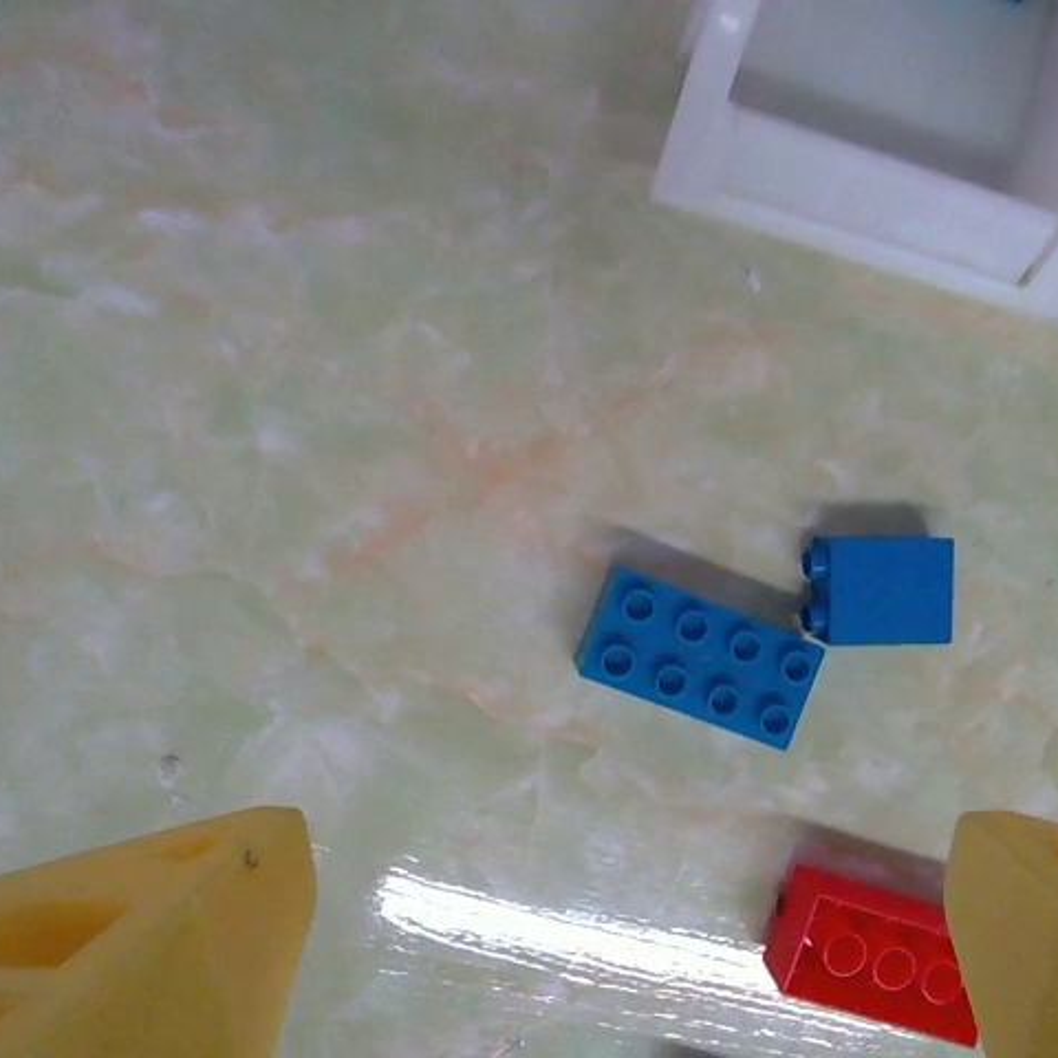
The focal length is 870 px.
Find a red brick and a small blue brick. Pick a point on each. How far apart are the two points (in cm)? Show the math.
Red brick: at (873, 959), depth ~ 25.3 cm
Small blue brick: at (880, 589), depth ~ 25.2 cm
Offset across the image ~ 10.9 cm
Depth offset = 25.3 - 25.2 = 0.1 cm
Distance = sqrt(offset across the image**2 + depth offset**2) = sqrt(10.9**2 + 0.1**2) = 10.9 cm
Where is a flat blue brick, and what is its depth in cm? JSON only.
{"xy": [702, 655], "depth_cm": 24.1}
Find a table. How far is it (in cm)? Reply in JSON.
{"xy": [631, 926], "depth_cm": 26.2}
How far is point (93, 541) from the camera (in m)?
0.236
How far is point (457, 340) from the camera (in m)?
0.248
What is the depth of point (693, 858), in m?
0.264
